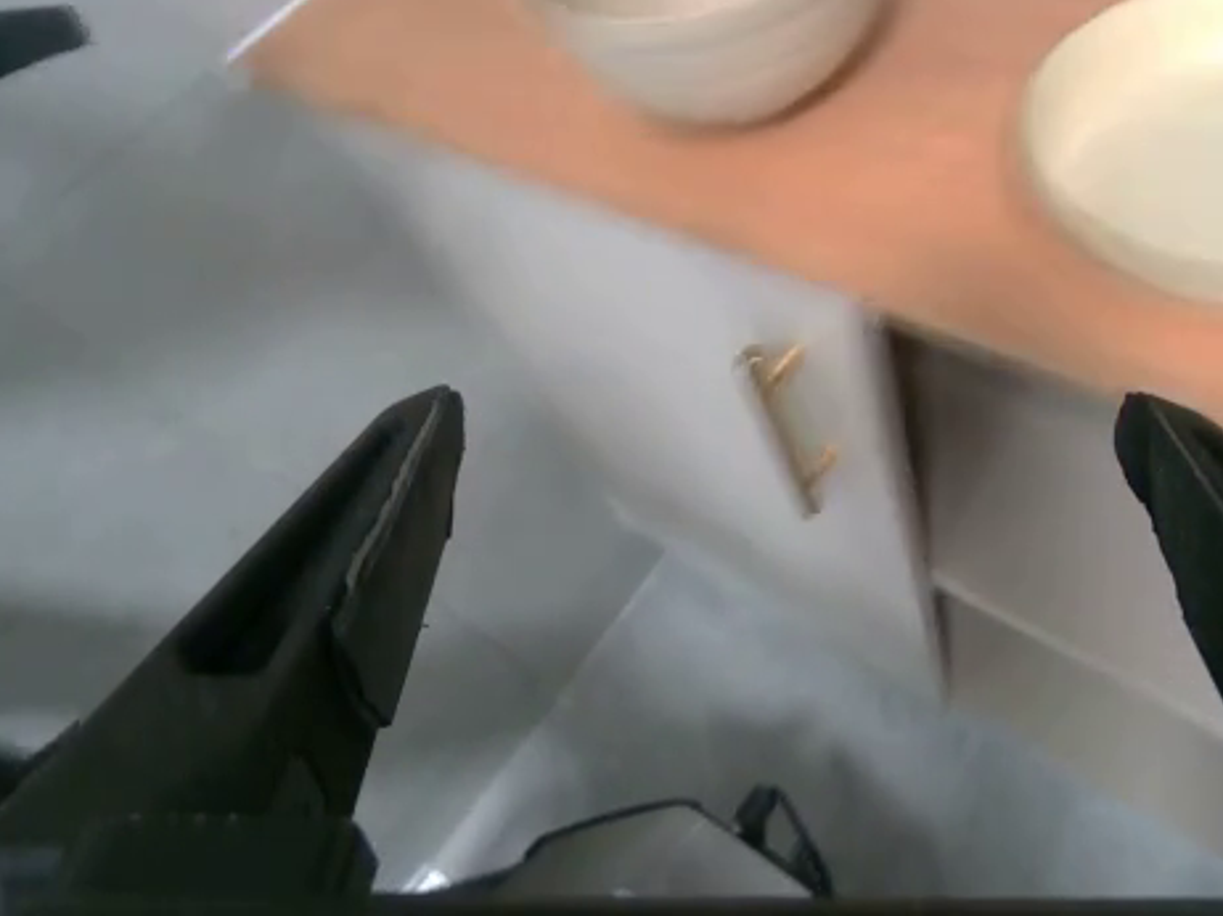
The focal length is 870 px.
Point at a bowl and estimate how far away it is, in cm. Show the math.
Pixel: (710, 41)
Opposite edges: (559, 43), (859, 43)
Size in pixels = 859 - 559 = 300 px
True size ≈ 10.5 cm
Distance from the camera = focal length × true size / size in pixels = 870 × 10.5 / 300 = 30.4 cm
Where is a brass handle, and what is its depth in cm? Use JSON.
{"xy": [763, 371], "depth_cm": 39.7}
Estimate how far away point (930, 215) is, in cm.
29.6
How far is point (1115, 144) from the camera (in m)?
0.29
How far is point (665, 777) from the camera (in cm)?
100.0
